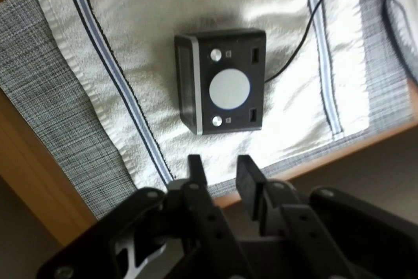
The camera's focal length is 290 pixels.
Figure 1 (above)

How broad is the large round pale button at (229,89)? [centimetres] 4.0
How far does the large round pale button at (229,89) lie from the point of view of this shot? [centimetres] 27.7
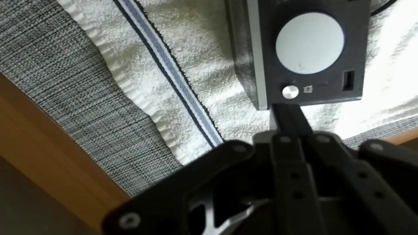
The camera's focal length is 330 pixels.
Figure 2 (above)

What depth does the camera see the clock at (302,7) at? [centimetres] 17.8
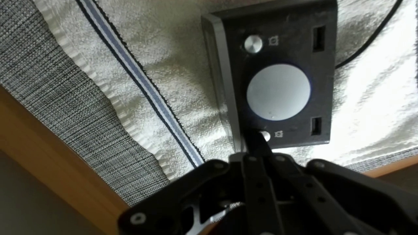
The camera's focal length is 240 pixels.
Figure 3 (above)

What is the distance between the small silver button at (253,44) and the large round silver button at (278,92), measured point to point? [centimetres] 3.3
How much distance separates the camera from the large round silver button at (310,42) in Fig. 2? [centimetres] 18.6
